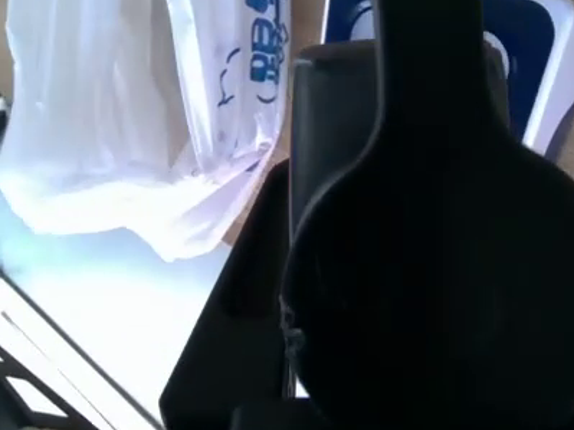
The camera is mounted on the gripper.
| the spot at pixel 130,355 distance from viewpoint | 192 cm |
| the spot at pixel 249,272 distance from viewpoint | 9 cm |
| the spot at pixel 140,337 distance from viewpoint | 184 cm |
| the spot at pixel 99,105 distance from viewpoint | 32 cm |
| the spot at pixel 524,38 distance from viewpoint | 14 cm |
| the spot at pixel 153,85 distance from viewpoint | 34 cm |
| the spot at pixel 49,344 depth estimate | 231 cm |
